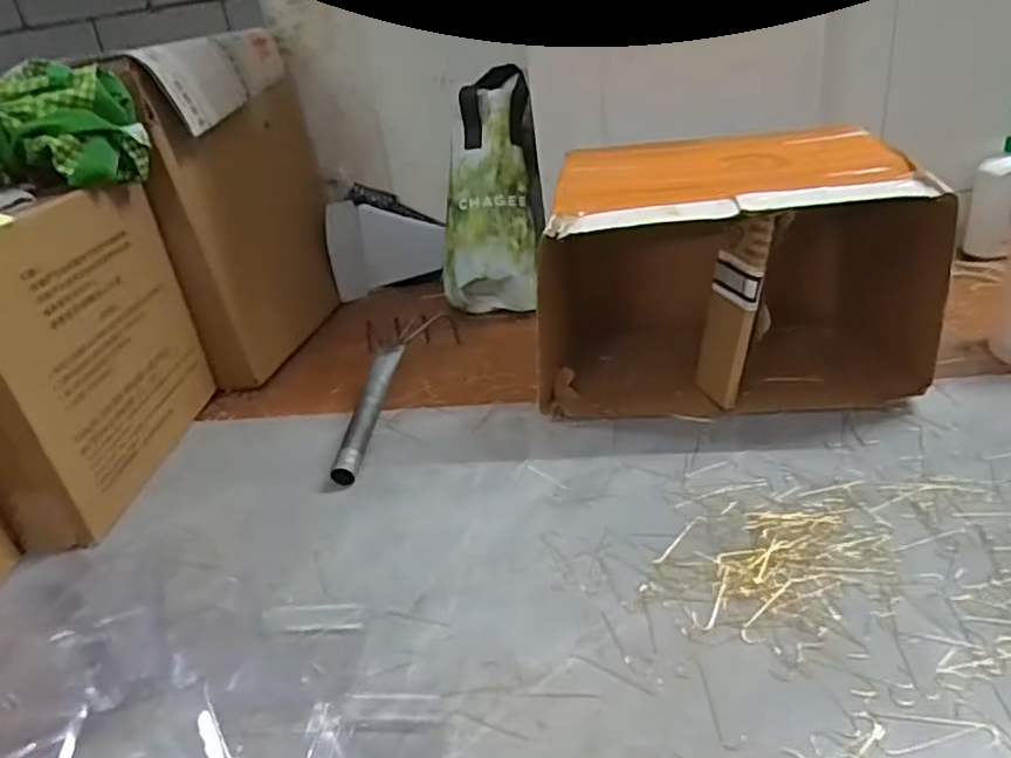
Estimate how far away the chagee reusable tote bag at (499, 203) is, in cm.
93.2
